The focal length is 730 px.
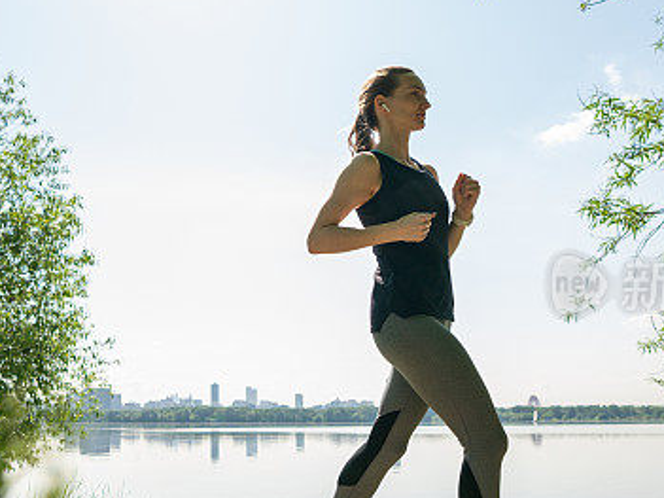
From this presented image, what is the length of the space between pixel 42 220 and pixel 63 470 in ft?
38.7

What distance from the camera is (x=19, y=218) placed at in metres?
11.5

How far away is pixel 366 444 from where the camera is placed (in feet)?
14.0

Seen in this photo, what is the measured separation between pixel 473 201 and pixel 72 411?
9.32 m

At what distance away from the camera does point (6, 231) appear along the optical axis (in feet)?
37.2

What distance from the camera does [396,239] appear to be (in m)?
3.86

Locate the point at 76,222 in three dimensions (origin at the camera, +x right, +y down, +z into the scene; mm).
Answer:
(-4488, -461, 12196)

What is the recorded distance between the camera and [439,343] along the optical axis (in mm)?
3801

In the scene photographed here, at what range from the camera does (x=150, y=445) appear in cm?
4396

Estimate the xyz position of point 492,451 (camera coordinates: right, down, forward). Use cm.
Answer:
(76, 100, 370)

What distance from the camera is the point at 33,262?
11.4 meters

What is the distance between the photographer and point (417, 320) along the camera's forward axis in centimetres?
389

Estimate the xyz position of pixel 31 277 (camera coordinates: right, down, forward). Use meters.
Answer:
(-5.03, 0.47, 11.47)

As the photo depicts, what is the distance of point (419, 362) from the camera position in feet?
12.4

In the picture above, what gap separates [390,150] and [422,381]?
1.48 m
